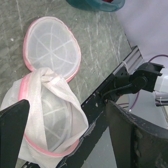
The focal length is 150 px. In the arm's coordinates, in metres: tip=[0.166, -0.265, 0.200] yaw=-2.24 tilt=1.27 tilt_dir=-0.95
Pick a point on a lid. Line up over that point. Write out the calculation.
Lid: pixel (53, 47)
Where the gripper would land: (4, 113)
Gap right in the image: about 0.092 m
Gap up in the image: about 0.168 m
Image right, in the arm's axes = (cos(yaw), sin(yaw)) = (cos(-2.24), sin(-2.24)) = (-0.620, -0.784)
Image up, in the arm's axes = (-sin(yaw), cos(yaw)) = (0.784, -0.620)
Move = gap right * image right + gap up * image up = 0.092 * (-0.620, -0.784) + 0.168 * (0.784, -0.620) = (0.075, -0.176) m
New position = tip + move = (0.166, -0.265) + (0.075, -0.176) = (0.241, -0.441) m
Distance to move = sqrt(0.075^2 + (-0.176)^2) = 0.191 m
Lined up before the move (within 0.02 m)? 0.191 >= 0.02, so no
